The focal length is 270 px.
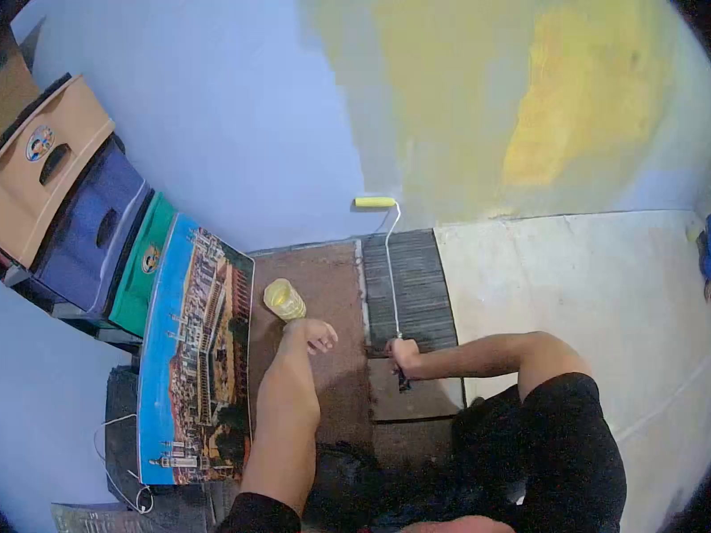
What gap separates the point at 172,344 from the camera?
0.541m

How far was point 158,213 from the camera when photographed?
60.2cm

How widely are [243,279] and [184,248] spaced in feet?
0.860

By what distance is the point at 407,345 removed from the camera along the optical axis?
1.947 ft

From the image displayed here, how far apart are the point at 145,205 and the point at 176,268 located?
0.649 feet

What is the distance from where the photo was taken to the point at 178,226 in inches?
26.36

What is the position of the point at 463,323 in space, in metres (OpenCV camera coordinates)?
(0.328, 0.172, 0.767)

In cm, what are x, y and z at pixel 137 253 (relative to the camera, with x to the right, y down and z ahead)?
(-54.3, -3.3, 52.5)

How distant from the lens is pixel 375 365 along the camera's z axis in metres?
0.749

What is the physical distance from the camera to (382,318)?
81.6cm

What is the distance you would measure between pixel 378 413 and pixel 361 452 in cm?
12.3

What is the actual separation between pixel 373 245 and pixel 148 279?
709 millimetres

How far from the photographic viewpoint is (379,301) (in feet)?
2.773

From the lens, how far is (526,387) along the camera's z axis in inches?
10.87

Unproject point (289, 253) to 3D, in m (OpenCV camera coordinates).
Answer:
(-0.239, -0.048, 0.970)

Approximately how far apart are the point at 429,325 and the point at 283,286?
0.431 m

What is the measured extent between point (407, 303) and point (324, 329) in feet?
0.927

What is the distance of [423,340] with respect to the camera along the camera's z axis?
74.0cm

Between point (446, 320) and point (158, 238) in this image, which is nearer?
point (158, 238)
